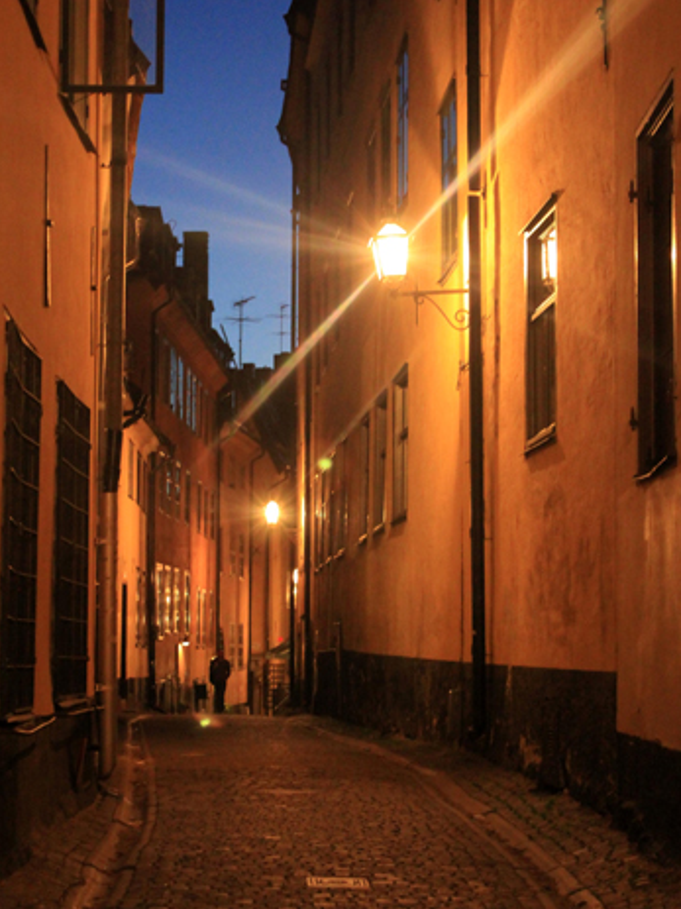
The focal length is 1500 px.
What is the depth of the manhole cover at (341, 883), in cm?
795.7
